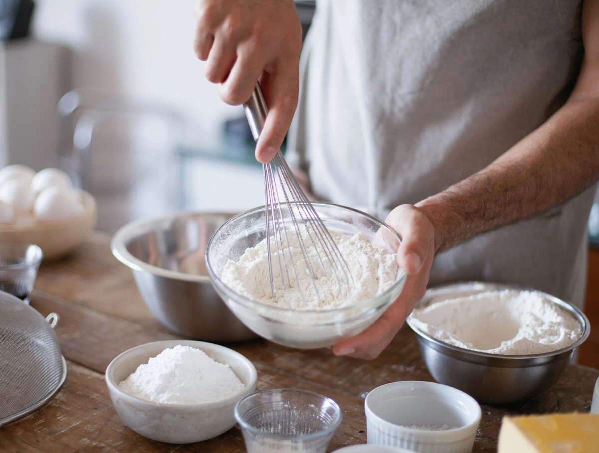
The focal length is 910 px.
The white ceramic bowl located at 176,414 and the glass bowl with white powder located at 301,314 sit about 15 centimeters from each other.
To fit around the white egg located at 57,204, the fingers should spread 4 centimeters.
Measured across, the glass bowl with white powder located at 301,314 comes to 17 centimeters.
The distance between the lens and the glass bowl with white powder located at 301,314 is 74 centimeters.
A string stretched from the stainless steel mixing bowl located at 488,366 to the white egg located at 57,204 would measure 63 centimeters.
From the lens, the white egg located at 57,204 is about 121 centimeters away.
